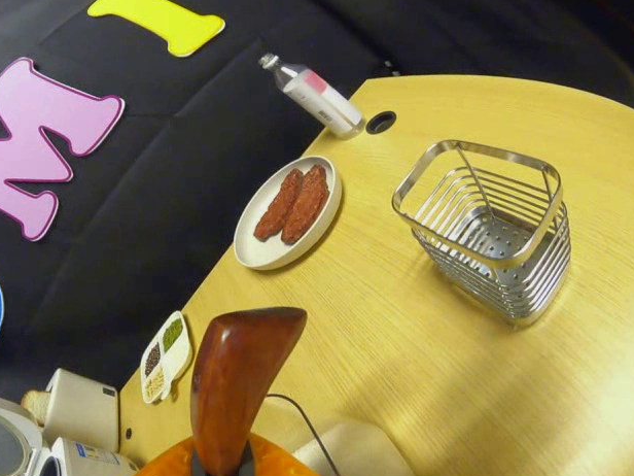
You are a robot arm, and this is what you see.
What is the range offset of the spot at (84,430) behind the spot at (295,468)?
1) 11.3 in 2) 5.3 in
1
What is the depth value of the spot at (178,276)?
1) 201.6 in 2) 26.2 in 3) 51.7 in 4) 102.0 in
2
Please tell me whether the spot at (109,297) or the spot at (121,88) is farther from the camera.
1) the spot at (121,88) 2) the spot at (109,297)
2
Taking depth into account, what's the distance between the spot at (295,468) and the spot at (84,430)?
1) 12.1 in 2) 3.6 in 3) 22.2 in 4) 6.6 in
3
